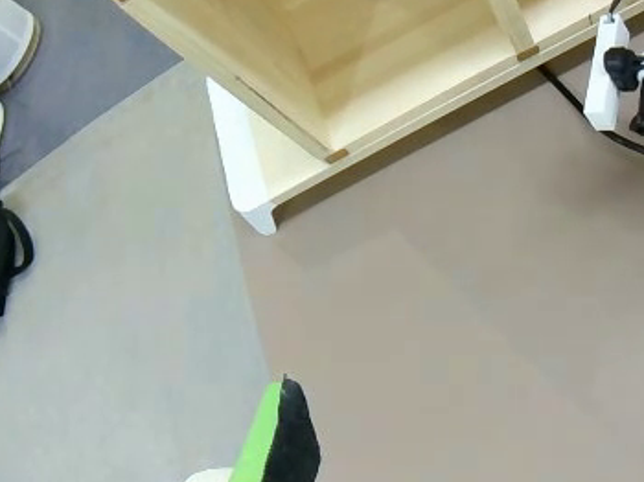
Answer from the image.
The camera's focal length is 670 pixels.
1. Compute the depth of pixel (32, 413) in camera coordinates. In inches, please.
80.7 in
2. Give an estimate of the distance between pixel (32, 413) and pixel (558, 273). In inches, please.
78.6 in
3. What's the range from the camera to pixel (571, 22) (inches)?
20.0 in
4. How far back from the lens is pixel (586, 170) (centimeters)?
54.0 cm
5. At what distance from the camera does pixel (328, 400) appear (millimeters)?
605 mm
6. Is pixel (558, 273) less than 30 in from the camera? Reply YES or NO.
YES
